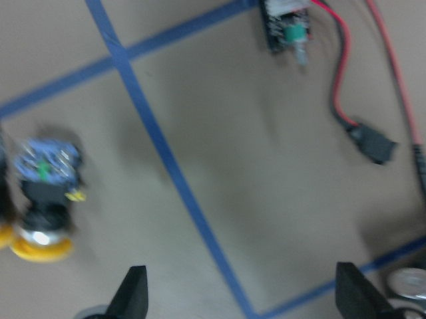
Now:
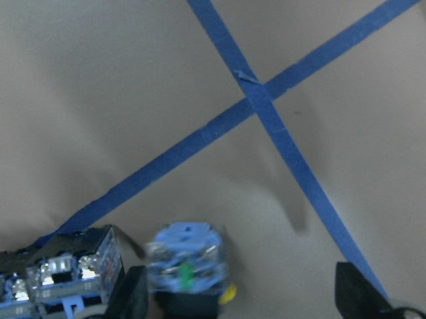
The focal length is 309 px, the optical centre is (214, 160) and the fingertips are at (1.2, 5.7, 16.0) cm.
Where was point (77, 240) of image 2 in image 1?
out of view
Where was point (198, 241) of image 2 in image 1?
[58, 147]
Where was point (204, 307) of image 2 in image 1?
[55, 196]
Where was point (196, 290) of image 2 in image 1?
[51, 182]
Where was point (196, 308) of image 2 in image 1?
[50, 196]
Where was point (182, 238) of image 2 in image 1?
[46, 143]
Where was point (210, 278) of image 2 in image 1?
[62, 175]
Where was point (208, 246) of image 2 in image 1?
[64, 152]
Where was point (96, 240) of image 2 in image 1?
out of view
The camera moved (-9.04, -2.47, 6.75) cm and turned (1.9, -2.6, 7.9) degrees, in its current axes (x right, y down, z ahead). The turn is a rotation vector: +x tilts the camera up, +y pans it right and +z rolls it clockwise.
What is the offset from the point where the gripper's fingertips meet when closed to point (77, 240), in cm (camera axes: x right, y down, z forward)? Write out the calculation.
Same point in image 1: out of view, so can't triangulate
Estimated depth ≈ 14.6 cm
Right of the camera = (x - centre x) * depth / focal length = (77 - 214) * 14.6 / 309 = -6.5 cm
Down from the camera = (y - centre y) * depth / focal length = (240 - 160) * 14.6 / 309 = 3.8 cm
Offset = (right, down, depth) - fingertips = (-6.5, 3.8, 14.6) - (1.2, 5.7, 16.0) = (-7.7, -1.9, -1.4) cm
Between the fingers? no
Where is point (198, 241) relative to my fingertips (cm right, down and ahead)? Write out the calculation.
Same point in image 1: (58, 147)
Lens distortion: small
Without the rotation = (58, 147) rotated by (-1.9, 2.6, -7.9) degrees = (76, 178)
Shift in x = 76 - 198 = -122 px
Pixels from centre = 76 - 214 = -138 px
Depth = (focal length * move right - pixels from centre * move ahead) / shift = (309 * (-9.04) - (-138) * 6.75) / (-122) = (-2793.36 - (-931.5)) / (-122) = -1861.86 / (-122) = 15.3 cm
Right of the camera = (x - centre x) * depth / focal length = (198 - 214) * 15.3 / 309 = -0.8 cm
Down from the camera = (y - centre y) * depth / focal length = (241 - 160) * 15.3 / 309 = 4.0 cm
Offset = (right, down, depth) - fingertips = (-0.8, 4.0, 15.3) - (1.2, 5.7, 16.0) = (-2.0, -1.7, -0.7) cm
Between the fingers? no
